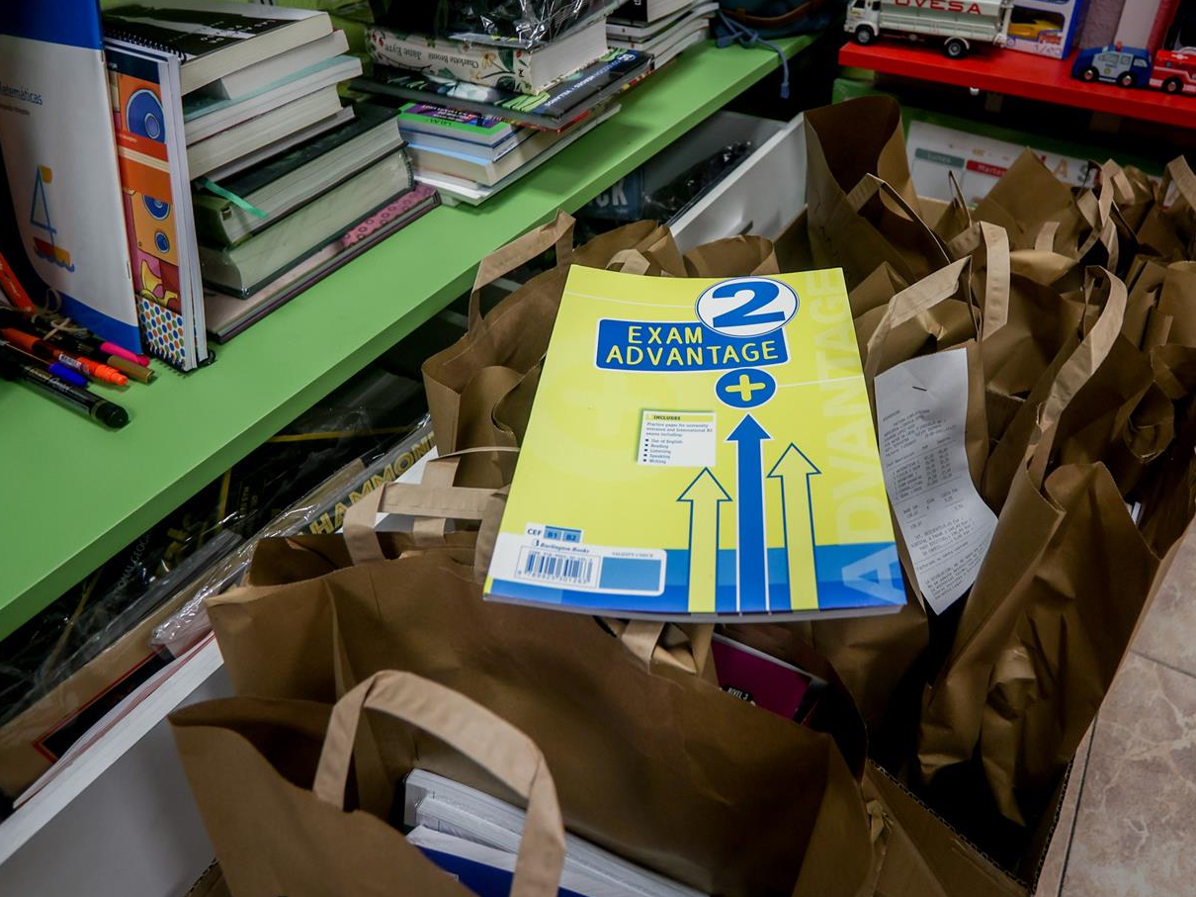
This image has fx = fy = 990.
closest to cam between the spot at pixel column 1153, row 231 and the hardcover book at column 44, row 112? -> The hardcover book at column 44, row 112.
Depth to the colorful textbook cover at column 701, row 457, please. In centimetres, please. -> Roughly 62.0 centimetres.
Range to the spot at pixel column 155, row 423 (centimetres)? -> I'd estimate 70.9 centimetres.
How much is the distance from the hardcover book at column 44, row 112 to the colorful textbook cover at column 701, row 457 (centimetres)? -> It's about 54.3 centimetres.
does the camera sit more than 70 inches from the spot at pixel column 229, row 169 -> no
